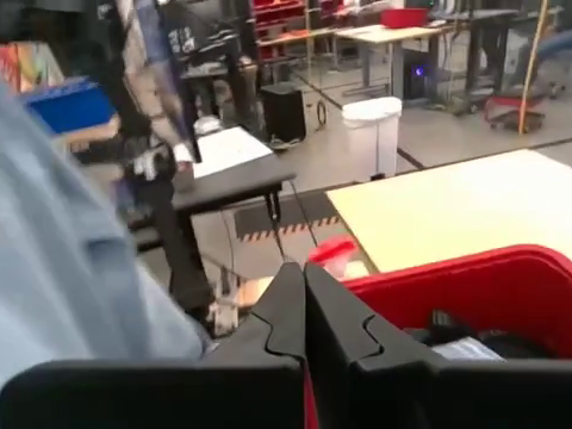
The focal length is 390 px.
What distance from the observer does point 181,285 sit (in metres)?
0.739

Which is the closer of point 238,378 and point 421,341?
point 238,378

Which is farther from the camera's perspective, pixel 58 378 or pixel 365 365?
pixel 365 365

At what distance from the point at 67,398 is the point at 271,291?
5.5cm

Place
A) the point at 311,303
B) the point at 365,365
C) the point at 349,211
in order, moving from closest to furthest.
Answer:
the point at 365,365 < the point at 311,303 < the point at 349,211

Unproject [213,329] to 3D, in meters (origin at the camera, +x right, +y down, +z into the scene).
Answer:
(-0.153, 0.242, 0.800)

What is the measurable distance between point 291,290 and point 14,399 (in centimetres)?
5.9

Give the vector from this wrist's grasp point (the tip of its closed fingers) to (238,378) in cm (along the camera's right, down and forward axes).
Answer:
(-0.9, -0.5, -7.6)

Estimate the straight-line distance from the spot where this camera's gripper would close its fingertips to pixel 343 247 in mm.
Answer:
527

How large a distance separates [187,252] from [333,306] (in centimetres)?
68.9

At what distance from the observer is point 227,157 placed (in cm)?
127.8

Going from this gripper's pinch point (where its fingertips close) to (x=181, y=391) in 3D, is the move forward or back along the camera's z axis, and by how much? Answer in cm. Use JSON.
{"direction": "back", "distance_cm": 7.6}

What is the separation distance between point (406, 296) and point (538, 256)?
0.199 meters

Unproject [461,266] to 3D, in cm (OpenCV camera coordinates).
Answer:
(26.9, 8.0, 60.3)

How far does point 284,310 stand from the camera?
0.075 metres

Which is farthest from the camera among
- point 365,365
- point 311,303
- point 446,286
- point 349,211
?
point 349,211

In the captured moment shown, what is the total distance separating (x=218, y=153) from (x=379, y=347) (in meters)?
1.312

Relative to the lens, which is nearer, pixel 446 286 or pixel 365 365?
pixel 365 365

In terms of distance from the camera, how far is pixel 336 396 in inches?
2.79

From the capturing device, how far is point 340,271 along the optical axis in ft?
2.061

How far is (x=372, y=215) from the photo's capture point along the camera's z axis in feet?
3.572

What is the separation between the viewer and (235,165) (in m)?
1.235

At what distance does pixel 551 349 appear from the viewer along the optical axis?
0.576 meters

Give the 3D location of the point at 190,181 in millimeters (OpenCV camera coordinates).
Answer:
(-286, -97, 1130)

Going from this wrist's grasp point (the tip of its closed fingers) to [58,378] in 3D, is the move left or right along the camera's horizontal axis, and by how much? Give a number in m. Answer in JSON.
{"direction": "left", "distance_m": 0.025}

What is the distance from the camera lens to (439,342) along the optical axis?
60.5 cm
